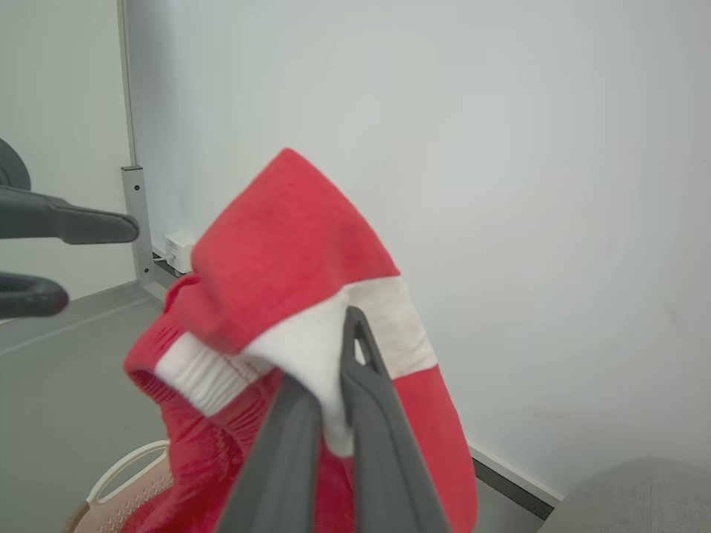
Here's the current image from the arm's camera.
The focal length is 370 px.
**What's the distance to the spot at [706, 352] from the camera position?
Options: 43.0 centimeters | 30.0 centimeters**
43.0 centimeters

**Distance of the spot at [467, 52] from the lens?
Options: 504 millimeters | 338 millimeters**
504 millimeters

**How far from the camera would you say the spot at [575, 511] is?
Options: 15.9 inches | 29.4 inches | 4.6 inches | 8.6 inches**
15.9 inches

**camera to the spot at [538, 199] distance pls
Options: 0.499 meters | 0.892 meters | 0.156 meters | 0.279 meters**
0.499 meters

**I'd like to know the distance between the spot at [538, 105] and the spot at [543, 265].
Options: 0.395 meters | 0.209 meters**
0.209 meters

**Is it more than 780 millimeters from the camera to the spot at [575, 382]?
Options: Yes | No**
No

